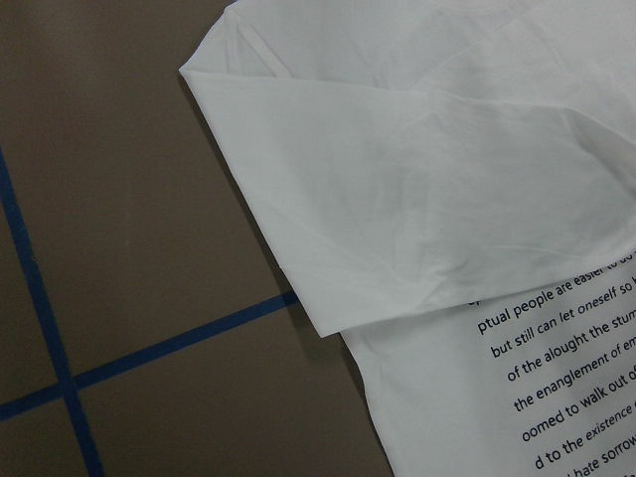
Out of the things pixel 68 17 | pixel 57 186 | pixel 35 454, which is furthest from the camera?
pixel 68 17

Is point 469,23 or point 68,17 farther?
point 469,23

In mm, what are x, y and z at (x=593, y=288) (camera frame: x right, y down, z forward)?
(236, 41, 395)

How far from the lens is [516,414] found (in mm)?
364

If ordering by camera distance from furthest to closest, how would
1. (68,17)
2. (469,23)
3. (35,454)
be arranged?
(469,23), (68,17), (35,454)

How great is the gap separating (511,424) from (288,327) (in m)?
0.191

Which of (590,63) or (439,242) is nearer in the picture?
(439,242)

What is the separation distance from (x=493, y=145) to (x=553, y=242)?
99 millimetres

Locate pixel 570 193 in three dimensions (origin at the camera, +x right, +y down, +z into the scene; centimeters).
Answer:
(22.4, -4.3, 41.0)

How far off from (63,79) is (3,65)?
4.4cm

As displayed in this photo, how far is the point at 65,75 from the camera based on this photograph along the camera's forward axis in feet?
1.168

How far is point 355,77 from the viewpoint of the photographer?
400 millimetres

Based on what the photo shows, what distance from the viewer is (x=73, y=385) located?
314mm

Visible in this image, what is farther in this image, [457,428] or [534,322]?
[534,322]

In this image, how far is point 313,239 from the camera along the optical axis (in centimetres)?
36.2

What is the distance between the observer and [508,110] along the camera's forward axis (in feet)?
1.378

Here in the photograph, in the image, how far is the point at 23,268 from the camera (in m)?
0.323

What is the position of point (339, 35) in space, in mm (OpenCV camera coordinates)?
(18, -181, 405)

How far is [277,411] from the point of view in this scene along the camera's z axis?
0.333 meters

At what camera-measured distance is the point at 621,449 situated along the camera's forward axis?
14.68 inches

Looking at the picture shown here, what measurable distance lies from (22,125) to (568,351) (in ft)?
1.526

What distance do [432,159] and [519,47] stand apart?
15.3 centimetres

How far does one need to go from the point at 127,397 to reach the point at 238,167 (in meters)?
0.185
